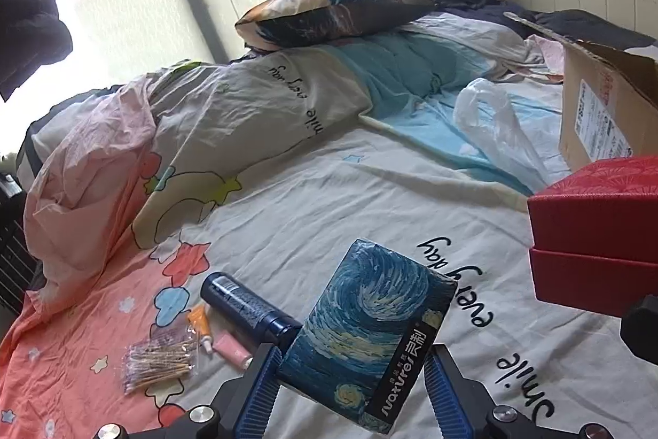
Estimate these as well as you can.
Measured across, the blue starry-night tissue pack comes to 1.7 inches.
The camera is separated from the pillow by 19.5 inches.
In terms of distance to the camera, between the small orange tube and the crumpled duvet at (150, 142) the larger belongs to the crumpled duvet.
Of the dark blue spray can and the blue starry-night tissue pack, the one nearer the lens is the blue starry-night tissue pack.
